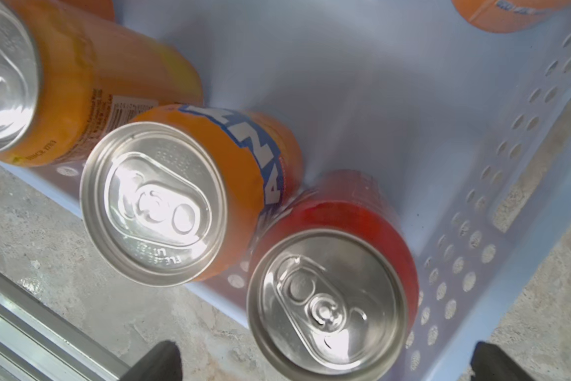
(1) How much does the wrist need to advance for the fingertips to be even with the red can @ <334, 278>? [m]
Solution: 0.013
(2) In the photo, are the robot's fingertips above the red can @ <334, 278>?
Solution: no
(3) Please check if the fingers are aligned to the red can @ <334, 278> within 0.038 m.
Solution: yes
